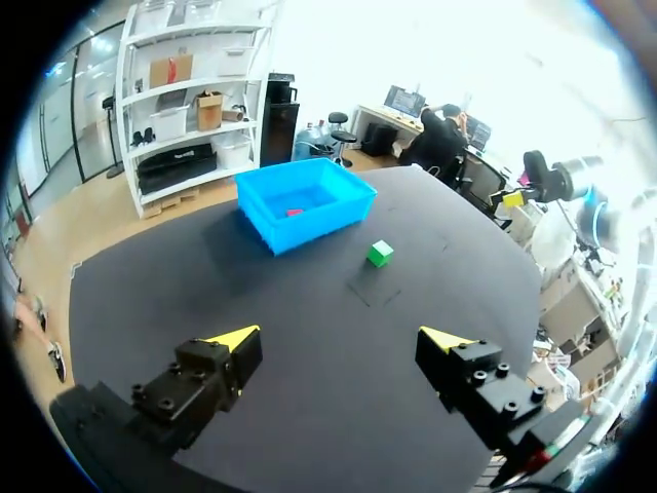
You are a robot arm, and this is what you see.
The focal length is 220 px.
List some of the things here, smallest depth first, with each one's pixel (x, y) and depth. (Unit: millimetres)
- green cube: [380, 254]; 354 mm
- blue plastic bin: [292, 204]; 429 mm
- cardboard box: [208, 105]; 1017 mm
- clear plastic storage box: [232, 150]; 1483 mm
- white metal shelf: [221, 173]; 1529 mm
- black office chair: [475, 181]; 1741 mm
- computer monitor: [478, 133]; 1904 mm
- white desk: [409, 128]; 2115 mm
- black office chair: [338, 134]; 2183 mm
- computer monitor: [411, 104]; 2339 mm
- black bag: [379, 139]; 2647 mm

